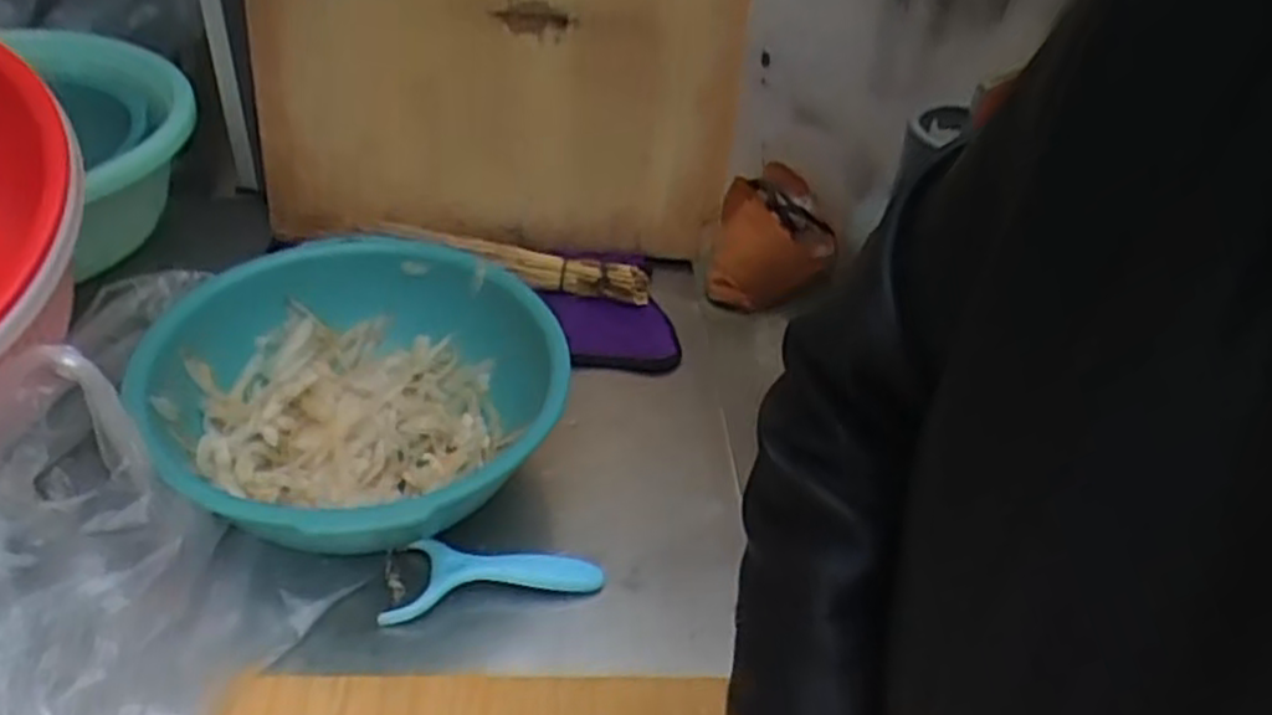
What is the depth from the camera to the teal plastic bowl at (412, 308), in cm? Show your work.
Edge pixels: (122, 389), (570, 389)
Real size across the line of sight ≈ 31.9 cm
Size in the image = 570 − 122 = 448 px
Focal length ≈ 940 px
Distance from the camera = focal length × real size ÷ size in the image = 940 × 31.9 ÷ 448 = 66.9 cm
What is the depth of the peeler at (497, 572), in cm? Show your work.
Edge pixels: (377, 616), (604, 577)
Real size across the line of sight ≈ 15.4 cm
Size in the image = √((604 − 377)² + (616 − 577)²) = 230 px
Distance from the camera = focal length × real size ÷ size in the image = 940 × 15.4 ÷ 230 = 62.9 cm
